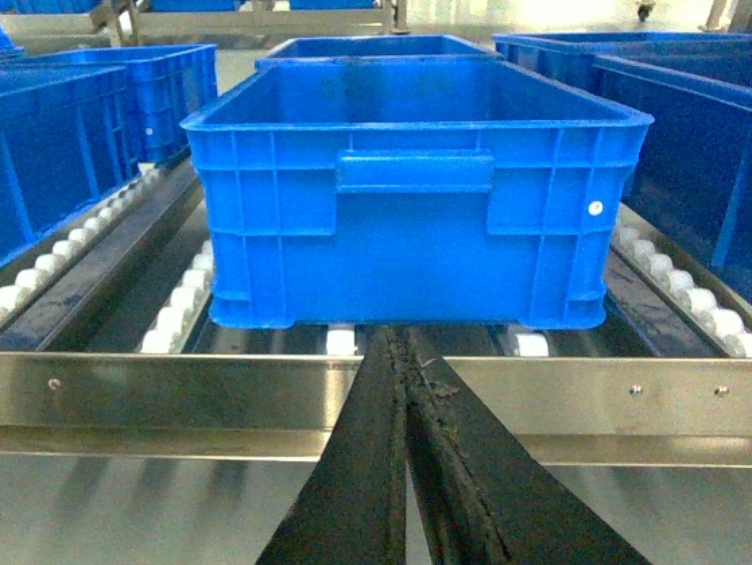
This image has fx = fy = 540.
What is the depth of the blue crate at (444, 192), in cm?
38.1
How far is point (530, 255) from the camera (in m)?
0.403
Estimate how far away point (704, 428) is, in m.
0.391
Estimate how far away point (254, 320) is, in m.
0.427
